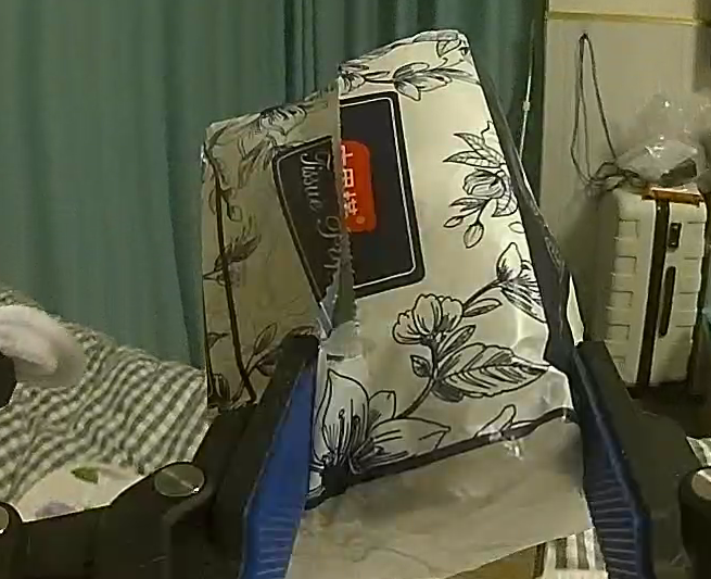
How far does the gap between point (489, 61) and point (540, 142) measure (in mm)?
329

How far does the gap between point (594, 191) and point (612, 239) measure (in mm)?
379

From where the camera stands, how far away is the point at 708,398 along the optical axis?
159.8cm

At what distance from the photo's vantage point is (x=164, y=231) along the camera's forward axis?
1.741 meters

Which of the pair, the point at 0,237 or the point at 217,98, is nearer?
the point at 0,237

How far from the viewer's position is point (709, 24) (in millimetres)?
1784

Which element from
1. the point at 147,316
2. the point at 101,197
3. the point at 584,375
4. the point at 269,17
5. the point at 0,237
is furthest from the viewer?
the point at 269,17

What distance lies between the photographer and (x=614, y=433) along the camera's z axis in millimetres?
89

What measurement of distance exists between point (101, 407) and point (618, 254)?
1.451 m

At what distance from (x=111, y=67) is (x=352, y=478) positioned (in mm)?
1529

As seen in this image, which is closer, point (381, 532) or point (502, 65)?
point (381, 532)

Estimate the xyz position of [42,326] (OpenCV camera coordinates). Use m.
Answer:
(-0.108, 0.016, 0.213)

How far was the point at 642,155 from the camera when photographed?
1.719m

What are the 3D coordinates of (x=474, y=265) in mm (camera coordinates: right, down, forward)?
(21, -4, 119)

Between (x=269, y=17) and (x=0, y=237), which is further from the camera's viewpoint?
(x=269, y=17)

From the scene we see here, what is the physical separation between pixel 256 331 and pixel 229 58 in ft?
6.396

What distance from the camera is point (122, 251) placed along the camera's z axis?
1.581 meters

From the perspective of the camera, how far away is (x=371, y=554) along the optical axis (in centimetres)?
12.7

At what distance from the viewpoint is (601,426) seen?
0.093 metres

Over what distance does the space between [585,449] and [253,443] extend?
53 mm

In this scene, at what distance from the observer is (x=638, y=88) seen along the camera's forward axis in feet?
6.337

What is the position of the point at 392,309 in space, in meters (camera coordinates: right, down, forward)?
(0.007, 0.004, 0.121)

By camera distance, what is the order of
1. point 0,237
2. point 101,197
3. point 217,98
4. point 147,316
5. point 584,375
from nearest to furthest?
point 584,375 < point 0,237 < point 101,197 < point 147,316 < point 217,98
